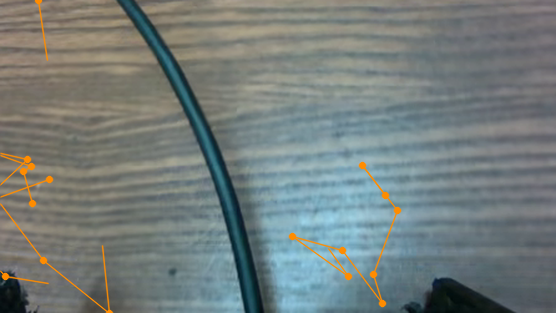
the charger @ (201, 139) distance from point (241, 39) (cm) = 5
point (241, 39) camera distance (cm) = 14
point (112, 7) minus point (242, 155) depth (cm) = 3
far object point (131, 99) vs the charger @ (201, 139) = point (131, 99)
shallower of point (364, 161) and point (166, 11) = point (364, 161)
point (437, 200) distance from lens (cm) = 11
